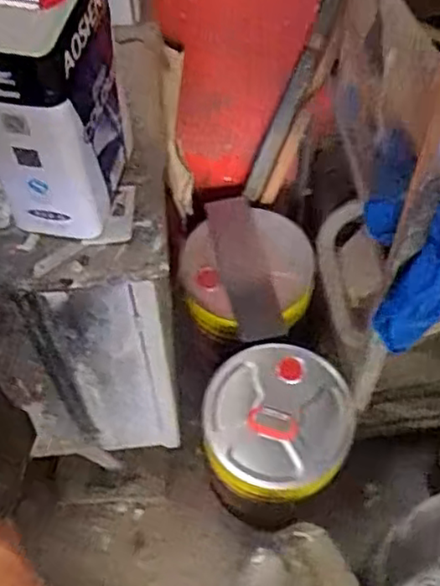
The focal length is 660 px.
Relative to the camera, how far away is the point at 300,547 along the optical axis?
3.569 ft

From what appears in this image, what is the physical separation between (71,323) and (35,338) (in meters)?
0.061

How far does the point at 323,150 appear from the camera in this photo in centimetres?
126.4

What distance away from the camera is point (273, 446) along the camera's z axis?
1154 millimetres

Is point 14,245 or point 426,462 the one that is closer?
point 14,245

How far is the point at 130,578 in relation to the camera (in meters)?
1.368

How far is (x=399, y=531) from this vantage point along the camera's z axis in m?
1.085

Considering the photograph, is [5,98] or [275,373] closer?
[5,98]

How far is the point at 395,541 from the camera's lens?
3.539 ft

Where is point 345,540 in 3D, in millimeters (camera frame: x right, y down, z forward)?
(264, 517, 1393)

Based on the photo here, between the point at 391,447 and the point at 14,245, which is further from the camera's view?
the point at 391,447

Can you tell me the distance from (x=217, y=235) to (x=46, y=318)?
53.7cm

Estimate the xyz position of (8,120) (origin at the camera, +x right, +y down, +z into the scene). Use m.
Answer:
(-0.187, -0.154, 0.598)

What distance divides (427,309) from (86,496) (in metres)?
0.869

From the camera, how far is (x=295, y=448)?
1.151 meters

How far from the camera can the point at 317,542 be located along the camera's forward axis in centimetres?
109.8

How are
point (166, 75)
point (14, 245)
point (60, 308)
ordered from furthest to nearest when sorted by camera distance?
1. point (166, 75)
2. point (60, 308)
3. point (14, 245)

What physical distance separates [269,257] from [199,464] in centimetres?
46.1

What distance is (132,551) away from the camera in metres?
1.383

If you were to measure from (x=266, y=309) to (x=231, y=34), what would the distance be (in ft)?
1.637

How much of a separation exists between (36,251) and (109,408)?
1.367 feet

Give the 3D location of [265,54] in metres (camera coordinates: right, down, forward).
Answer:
(0.079, -0.415, 1.140)

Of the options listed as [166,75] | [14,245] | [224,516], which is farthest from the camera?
[224,516]
